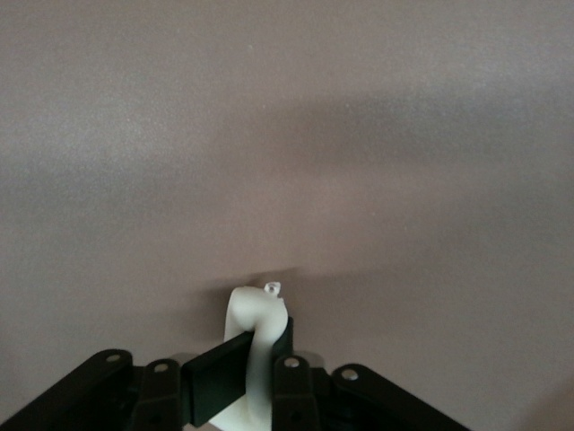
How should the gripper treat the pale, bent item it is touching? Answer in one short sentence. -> Hold it gently but firmly, since it looks like it could be soft and might slip or deform.
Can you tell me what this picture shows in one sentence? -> Black gripper fingers hold a curved, off-white, tube-like object in front of a plain greyish-brown surface with soft shadows.
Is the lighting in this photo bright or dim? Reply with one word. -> Dim
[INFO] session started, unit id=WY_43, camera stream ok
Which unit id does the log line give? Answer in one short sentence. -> The unit id in the log is WY_43.
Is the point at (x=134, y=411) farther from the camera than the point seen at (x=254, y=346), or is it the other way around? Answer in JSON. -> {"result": "point seen at (x=254, y=346)"}
